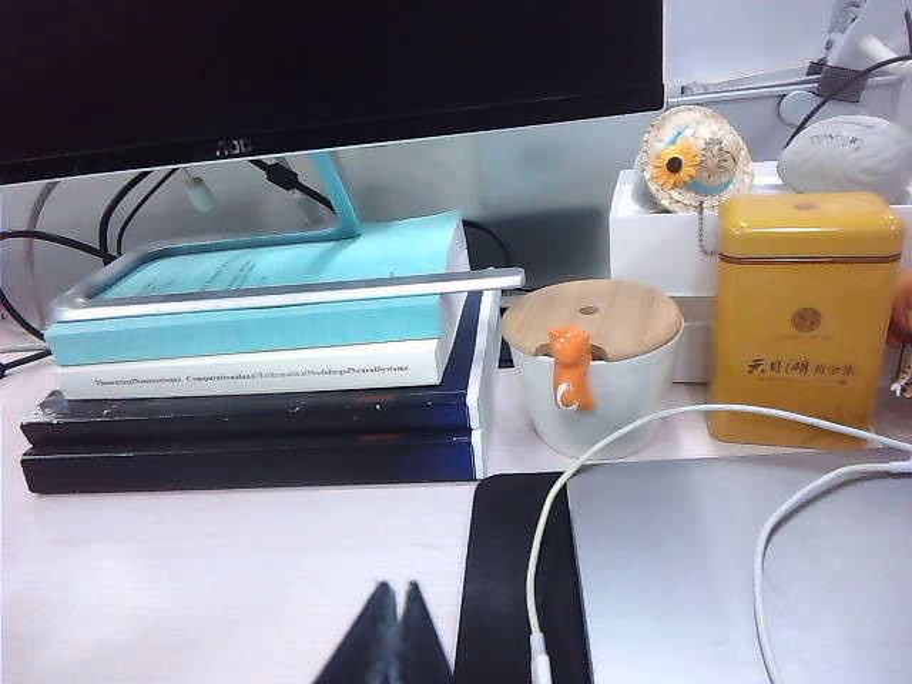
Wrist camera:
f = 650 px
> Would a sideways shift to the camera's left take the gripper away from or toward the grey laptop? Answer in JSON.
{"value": "away from"}
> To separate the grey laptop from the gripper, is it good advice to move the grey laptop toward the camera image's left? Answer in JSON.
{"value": "no"}
